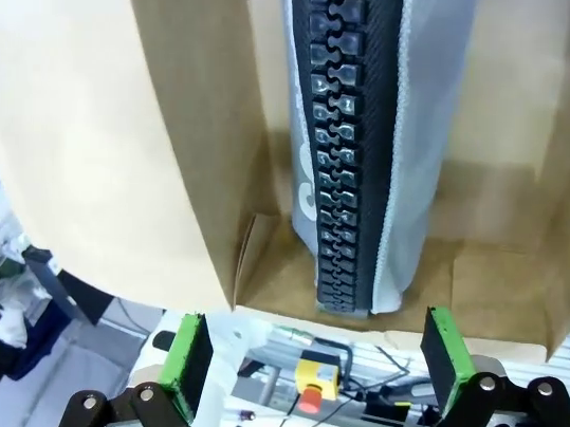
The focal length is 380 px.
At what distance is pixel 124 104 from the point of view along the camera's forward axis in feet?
0.45

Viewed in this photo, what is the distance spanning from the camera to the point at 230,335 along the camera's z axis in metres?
0.42

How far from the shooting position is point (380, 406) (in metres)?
0.69

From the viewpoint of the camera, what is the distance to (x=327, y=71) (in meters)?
0.10

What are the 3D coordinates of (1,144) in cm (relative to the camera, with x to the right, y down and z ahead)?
(-17.7, -4.4, 19.2)

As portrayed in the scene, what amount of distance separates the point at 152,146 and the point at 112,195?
4.5 centimetres

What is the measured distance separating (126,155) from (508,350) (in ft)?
0.69

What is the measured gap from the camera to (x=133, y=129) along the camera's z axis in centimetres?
14.3

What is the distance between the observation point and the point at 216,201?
0.596 feet

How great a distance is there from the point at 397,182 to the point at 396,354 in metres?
0.55

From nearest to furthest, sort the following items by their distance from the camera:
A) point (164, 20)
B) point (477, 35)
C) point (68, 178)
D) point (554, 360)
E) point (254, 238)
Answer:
point (164, 20) < point (477, 35) < point (68, 178) < point (254, 238) < point (554, 360)

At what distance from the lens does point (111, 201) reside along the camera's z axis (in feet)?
0.58

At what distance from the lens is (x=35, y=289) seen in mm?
2027

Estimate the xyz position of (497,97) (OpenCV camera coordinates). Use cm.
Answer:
(10.6, -5.9, 16.7)

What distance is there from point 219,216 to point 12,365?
8.439 ft

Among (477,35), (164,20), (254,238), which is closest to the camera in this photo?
(164,20)

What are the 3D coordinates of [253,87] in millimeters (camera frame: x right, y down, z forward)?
(-17, -68, 198)

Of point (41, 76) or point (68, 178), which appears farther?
point (68, 178)

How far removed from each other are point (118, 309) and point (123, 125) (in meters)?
3.67

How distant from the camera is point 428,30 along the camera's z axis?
0.09 m

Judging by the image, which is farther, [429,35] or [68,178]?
[68,178]

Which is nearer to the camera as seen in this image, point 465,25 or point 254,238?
point 465,25

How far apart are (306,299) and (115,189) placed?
116 millimetres
